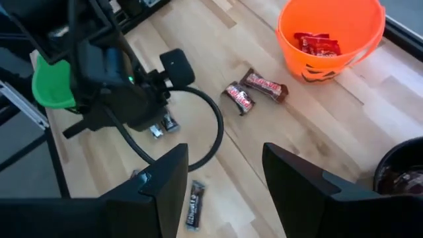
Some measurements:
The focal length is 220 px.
In this image, the orange cup at pixel 331,33 sits on the gripper's right.
To reach the black cup at pixel 400,173, the hand has to go right.
Only counting the approach direction, the black cup at pixel 400,173 is forward of the fingertip plane by 160 mm.
